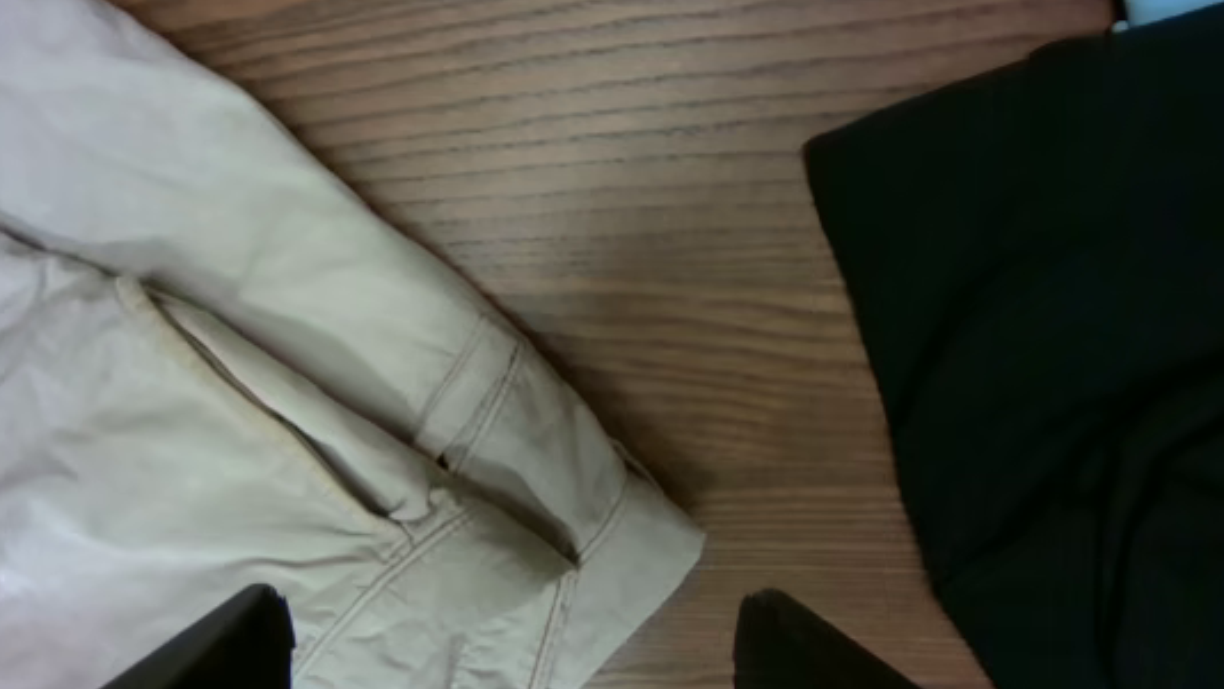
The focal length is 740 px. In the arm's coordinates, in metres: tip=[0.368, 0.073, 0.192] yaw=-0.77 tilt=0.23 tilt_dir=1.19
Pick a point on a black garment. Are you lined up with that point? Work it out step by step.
Black garment: pixel (1032, 198)
Spot straight below the gripper: (558, 334)
Gap right in the picture ≈ 0.159 m
Gap up in the picture ≈ 0.053 m
Picture right, in the arm's axes = (cos(yaw), sin(yaw)) = (cos(-0.77), sin(-0.77)) = (0.718, -0.696)
Picture up, in the arm's axes = (-sin(yaw), cos(yaw)) = (0.696, 0.718)
Move = gap right · picture right + gap up · picture up = 0.159 · (0.718, -0.696) + 0.053 · (0.696, 0.718) = (0.151, -0.073) m
Target = tip + move = (0.368, 0.073) + (0.151, -0.073) = (0.519, 0.000) m
Length of the move = √(0.151² + (-0.073)²) = 0.168 m
Lined up (within 0.02 m)? 0.168 ≥ 0.02, so no
